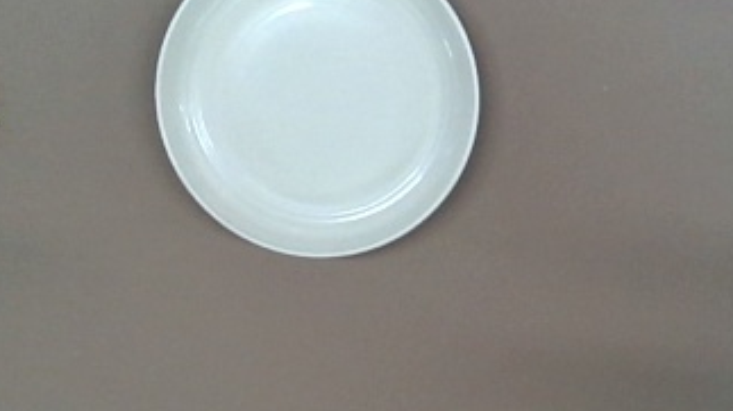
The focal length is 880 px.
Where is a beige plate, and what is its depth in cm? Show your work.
Position in the image: (316, 94)
Opposite edges: (155, 96), (479, 96)
Apparent size = 479 − 155 = 324 px
Actual size ≈ 20.0 cm
Depth = focal length × actual size ÷ apparent size = 880 × 20.0 ÷ 324 = 54.3 cm
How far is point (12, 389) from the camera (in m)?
0.617
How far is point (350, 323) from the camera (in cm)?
59.5
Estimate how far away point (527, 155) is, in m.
0.564
